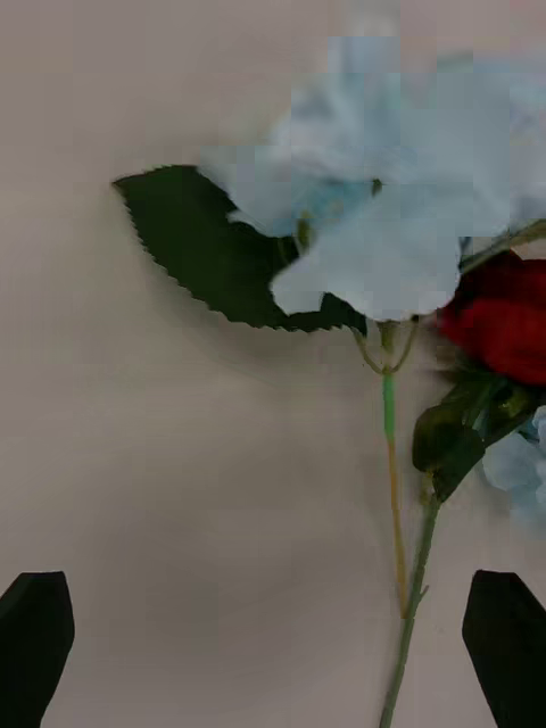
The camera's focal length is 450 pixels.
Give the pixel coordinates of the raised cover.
not visible
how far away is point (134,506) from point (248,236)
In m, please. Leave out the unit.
0.131
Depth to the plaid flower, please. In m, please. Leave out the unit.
not found
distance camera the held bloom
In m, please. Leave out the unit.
not in the image
